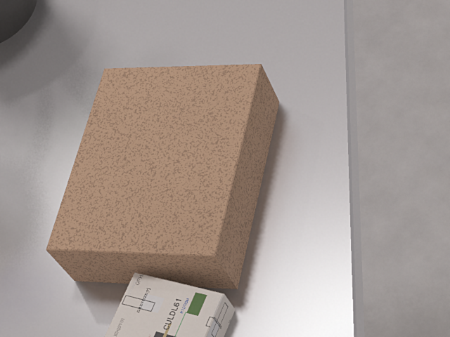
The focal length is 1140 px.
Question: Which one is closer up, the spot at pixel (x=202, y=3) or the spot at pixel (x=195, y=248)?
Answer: The spot at pixel (x=195, y=248)

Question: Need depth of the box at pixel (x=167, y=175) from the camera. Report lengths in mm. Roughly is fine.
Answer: 852 mm

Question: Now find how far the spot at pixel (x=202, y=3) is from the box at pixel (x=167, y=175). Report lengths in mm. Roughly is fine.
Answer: 224 mm

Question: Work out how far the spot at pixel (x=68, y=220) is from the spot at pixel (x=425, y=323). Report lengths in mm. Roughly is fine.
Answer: 970 mm

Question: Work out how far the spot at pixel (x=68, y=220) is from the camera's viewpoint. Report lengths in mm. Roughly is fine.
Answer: 859 mm

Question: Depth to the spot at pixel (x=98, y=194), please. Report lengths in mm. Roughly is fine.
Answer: 864 mm

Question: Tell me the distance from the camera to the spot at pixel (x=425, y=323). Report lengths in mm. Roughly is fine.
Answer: 1712 mm

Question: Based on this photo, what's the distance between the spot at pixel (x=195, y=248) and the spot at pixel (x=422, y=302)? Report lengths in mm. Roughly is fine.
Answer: 989 mm

